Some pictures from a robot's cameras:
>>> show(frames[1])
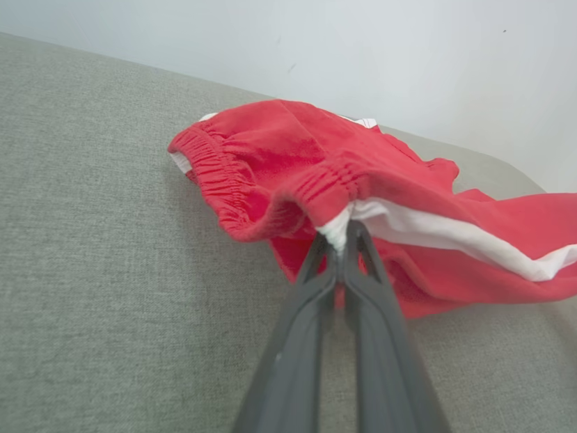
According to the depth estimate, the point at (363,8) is 52 cm from the camera.
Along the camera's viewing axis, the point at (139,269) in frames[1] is 18 cm out.
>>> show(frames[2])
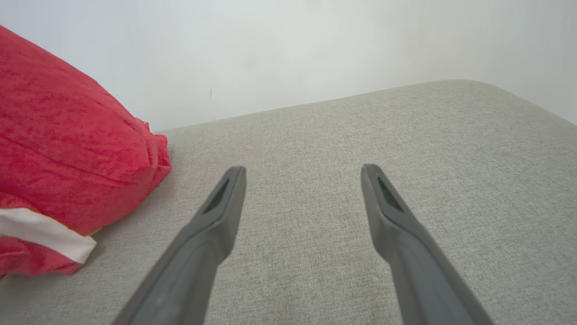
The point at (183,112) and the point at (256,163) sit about 36 cm from each other.
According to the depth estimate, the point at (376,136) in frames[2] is 31 cm from the camera.
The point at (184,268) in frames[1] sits 18 cm from the camera.
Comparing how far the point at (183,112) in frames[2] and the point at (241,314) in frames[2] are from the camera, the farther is the point at (183,112) in frames[2].
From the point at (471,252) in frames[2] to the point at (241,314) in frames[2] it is 15 cm.
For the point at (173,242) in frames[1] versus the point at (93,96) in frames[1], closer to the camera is the point at (173,242) in frames[1].
